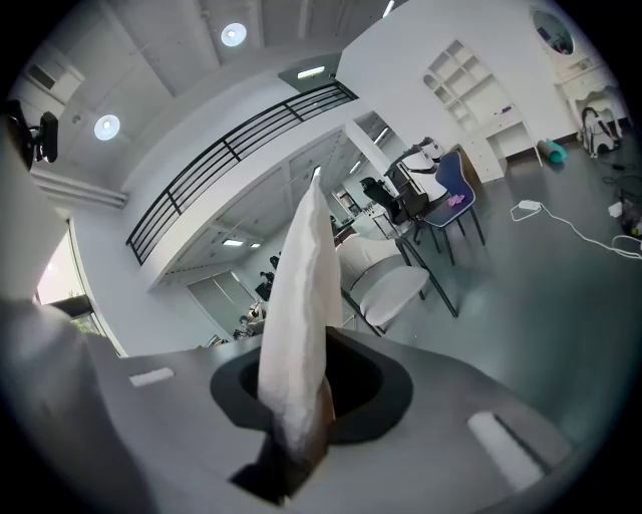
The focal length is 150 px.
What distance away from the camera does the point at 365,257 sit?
41.85 inches

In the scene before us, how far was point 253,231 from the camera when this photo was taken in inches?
197.58

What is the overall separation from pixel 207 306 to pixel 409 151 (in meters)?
5.616

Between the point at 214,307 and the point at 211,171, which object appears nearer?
the point at 211,171

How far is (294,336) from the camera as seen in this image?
7.2 cm

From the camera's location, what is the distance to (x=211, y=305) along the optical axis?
3712 mm

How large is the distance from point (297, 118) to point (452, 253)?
349.1 centimetres

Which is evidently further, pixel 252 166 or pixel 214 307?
pixel 214 307

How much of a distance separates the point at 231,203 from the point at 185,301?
2699 millimetres

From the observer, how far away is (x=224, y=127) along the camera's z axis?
2.140 metres

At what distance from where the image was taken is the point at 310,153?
3285mm

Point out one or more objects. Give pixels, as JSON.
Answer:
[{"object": "cushion", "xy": [302, 291]}]

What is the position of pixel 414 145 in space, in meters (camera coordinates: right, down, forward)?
(1.441, -1.606, 1.751)

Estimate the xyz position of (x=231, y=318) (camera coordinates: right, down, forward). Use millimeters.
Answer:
(-2740, 2086, 4163)

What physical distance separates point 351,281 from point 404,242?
0.426 meters

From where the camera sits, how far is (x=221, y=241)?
11.362ft

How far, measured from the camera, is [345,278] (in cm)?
99.1

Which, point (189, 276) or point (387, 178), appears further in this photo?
point (189, 276)
